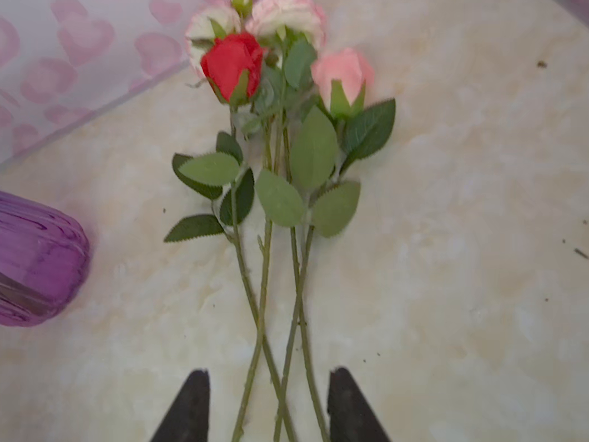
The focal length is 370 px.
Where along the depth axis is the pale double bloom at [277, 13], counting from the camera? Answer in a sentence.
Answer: In camera coordinates, the pale double bloom at [277, 13] has a depth of 31.6 centimeters.
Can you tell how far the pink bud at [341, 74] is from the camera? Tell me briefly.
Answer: The pink bud at [341, 74] sits 31.0 centimeters from the camera.
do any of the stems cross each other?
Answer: Yes, they do
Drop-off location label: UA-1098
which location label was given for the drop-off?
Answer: UA-1098
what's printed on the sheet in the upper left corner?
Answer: Pink hearts
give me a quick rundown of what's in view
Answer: A few long-stemmed flowers with green leaves lie on a pale, mottled surface, with their stems crossing toward the gripper. The blooms are red, pink and pale with pink tints. A purple glass container is at the left edge, and a sheet printed with hearts is at the upper left.
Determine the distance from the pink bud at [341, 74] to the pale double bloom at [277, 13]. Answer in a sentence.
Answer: The estimated distance from the pale double bloom at [277, 13] to the pink bud at [341, 74] is 7.9 centimeters.
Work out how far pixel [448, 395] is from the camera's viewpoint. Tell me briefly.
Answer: Looking through the camera, pixel [448, 395] is about 25.1 centimeters away.
